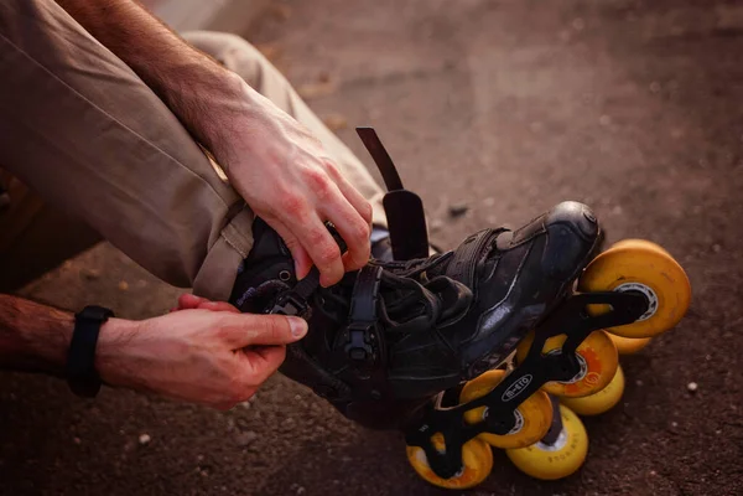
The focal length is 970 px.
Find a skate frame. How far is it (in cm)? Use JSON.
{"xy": [523, 376], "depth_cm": 73.6}
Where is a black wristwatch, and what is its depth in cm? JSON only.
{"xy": [86, 351], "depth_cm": 68.8}
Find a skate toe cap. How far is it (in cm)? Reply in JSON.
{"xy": [569, 238], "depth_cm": 69.3}
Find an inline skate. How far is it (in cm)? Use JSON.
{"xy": [468, 332], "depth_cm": 72.4}
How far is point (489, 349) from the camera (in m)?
0.72
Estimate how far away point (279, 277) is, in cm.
71.9
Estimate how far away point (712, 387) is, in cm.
81.8
